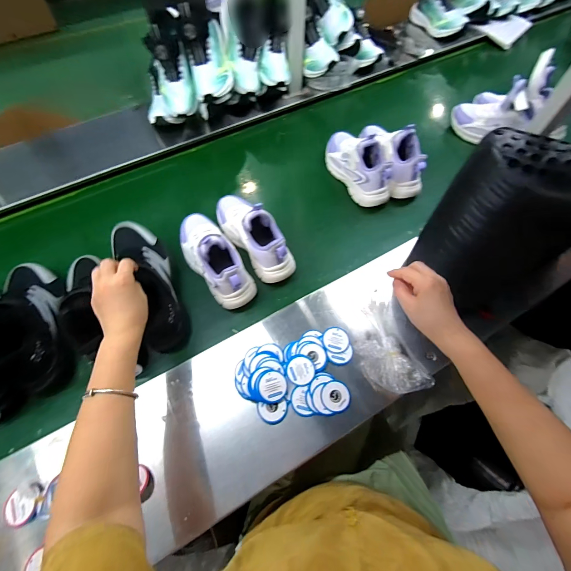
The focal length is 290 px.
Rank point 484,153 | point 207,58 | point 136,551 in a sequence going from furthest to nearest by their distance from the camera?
point 207,58 → point 484,153 → point 136,551

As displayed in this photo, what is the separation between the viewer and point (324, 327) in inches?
20.91

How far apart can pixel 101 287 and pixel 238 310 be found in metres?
0.254

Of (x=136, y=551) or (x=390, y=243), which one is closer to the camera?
(x=136, y=551)

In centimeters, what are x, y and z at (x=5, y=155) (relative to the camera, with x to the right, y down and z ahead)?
(-157.9, -73.4, 162.8)

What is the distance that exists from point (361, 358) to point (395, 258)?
22.3 centimetres

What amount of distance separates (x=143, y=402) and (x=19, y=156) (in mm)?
1978

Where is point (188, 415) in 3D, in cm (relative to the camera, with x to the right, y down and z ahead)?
(-18.5, 24.8, 54.9)

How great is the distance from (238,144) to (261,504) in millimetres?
839

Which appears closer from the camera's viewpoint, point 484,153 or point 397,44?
point 484,153

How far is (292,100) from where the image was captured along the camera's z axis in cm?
87.2

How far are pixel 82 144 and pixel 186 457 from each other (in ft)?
7.200

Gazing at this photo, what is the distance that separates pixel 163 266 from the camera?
549 millimetres

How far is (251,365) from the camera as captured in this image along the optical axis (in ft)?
1.570

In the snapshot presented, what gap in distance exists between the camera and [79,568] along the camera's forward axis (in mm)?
233

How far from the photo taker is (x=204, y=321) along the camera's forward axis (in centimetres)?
57.8

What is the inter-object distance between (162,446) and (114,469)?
235 millimetres

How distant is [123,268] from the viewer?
0.419 metres

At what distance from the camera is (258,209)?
0.540m

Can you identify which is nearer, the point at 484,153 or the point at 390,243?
the point at 484,153

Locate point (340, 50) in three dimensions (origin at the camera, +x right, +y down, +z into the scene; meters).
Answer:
(0.152, -0.654, 0.803)

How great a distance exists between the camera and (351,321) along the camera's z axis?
53.3 cm

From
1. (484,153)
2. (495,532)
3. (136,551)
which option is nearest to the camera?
(136,551)
